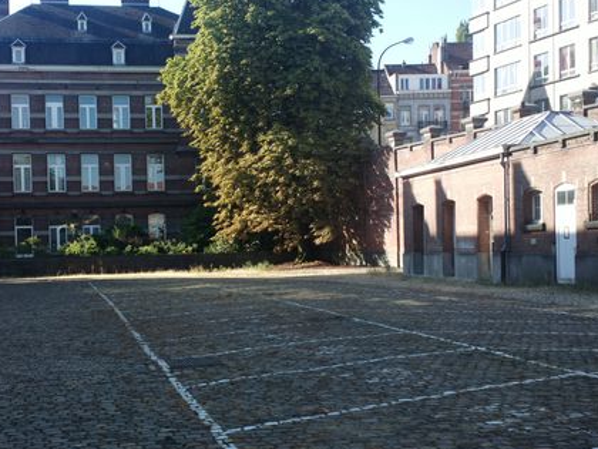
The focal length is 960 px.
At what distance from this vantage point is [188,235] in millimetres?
55736

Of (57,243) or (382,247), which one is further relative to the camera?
(57,243)

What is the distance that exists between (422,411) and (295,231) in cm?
3795

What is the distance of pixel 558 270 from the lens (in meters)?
28.1

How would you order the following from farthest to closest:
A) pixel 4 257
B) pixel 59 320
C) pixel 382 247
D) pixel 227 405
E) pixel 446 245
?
pixel 4 257 > pixel 382 247 > pixel 446 245 > pixel 59 320 > pixel 227 405

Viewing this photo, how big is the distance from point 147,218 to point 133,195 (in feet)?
5.91

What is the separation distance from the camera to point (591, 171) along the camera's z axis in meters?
26.5

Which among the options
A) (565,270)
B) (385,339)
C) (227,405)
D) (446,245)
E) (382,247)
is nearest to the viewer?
(227,405)

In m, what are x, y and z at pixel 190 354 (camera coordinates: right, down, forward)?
(-1.52, 1.81, 13.24)

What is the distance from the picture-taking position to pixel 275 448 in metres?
7.05

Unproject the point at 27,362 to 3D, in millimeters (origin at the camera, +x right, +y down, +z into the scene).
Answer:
(-3611, 1837, 12491)

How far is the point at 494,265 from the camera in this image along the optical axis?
31432mm

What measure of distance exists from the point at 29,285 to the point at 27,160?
24.1 m

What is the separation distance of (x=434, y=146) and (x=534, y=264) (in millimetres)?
13242

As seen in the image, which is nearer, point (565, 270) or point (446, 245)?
point (565, 270)

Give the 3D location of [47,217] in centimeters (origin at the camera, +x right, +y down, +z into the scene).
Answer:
(-1637, -48, 6161)

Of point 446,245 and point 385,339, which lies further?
point 446,245

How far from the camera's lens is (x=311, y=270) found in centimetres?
4458

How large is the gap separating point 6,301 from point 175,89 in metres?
23.2

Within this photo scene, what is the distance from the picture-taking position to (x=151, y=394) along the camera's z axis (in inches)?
383

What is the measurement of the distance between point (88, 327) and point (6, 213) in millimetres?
45576

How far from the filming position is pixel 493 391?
942 cm

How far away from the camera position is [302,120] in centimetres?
4472
